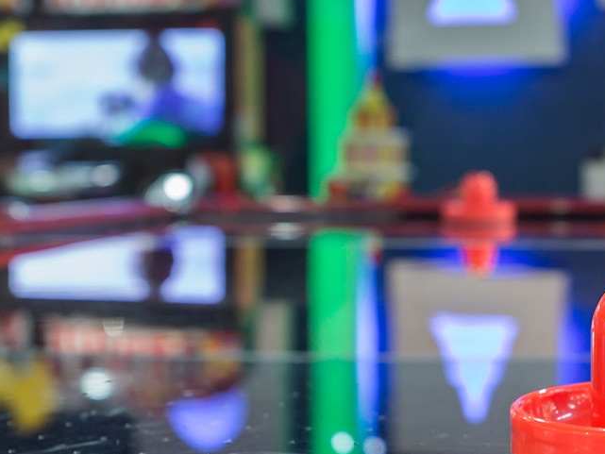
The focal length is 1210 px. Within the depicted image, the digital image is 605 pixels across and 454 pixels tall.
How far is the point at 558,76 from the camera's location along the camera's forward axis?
17.6 ft

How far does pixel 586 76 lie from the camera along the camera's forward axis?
5316 millimetres

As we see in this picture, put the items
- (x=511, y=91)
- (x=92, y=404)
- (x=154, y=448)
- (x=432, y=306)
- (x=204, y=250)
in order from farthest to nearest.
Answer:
(x=511, y=91) > (x=204, y=250) > (x=432, y=306) > (x=92, y=404) > (x=154, y=448)

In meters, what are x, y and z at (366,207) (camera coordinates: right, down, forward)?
(0.16, -0.05, 3.01)

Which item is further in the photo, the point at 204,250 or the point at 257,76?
the point at 257,76

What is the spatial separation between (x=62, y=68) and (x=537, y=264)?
4.54 meters

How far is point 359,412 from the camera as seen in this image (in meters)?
0.55

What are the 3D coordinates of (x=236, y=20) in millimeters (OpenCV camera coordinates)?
(-280, -908, 5418)

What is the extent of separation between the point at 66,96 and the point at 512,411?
5474mm

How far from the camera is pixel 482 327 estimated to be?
34.9 inches

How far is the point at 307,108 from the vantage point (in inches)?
216

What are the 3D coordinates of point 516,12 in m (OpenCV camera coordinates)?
(0.96, -0.96, 5.36)

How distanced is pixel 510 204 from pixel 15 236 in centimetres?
121

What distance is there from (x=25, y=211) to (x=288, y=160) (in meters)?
3.13

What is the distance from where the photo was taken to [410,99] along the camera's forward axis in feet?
18.4

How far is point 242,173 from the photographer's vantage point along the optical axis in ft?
17.9

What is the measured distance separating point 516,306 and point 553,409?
0.59m

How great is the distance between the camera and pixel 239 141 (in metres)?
5.45

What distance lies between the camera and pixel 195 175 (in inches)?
214

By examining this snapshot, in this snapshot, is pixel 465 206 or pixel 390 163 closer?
pixel 465 206

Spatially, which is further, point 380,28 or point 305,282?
point 380,28

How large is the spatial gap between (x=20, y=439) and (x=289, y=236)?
176cm

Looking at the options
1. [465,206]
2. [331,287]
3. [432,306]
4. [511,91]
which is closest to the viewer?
[432,306]
